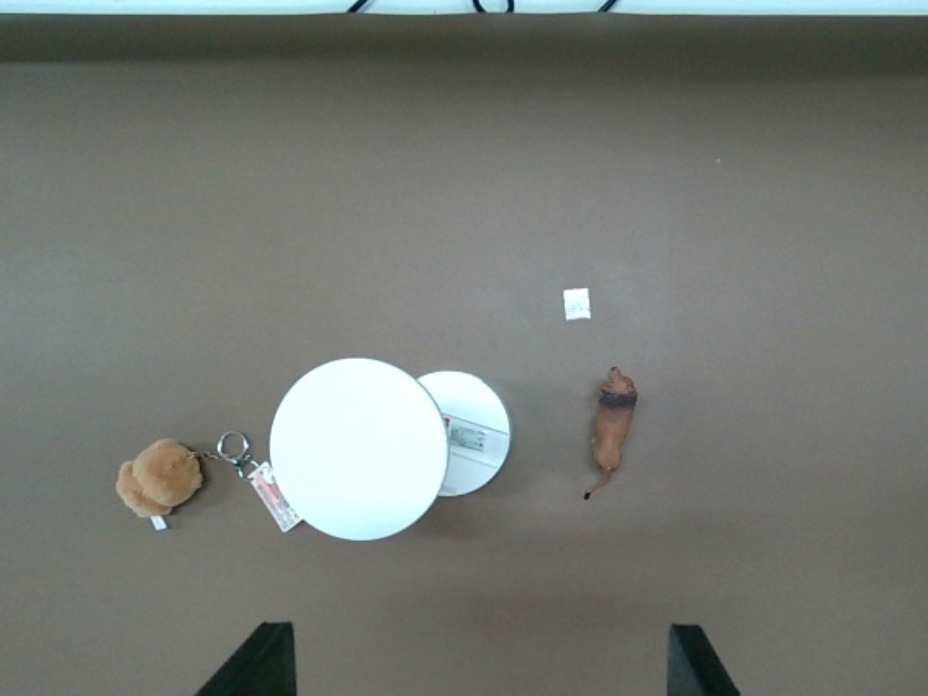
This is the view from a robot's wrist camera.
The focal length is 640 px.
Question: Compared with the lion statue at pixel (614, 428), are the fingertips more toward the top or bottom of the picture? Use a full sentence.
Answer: The fingertips are nearer the bottom of the picture than the lion statue at pixel (614, 428).

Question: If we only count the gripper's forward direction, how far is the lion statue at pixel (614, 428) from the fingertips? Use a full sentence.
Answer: Along the gripper's pointing direction, the lion statue at pixel (614, 428) lies ahead of the fingertips by 0.402 m.

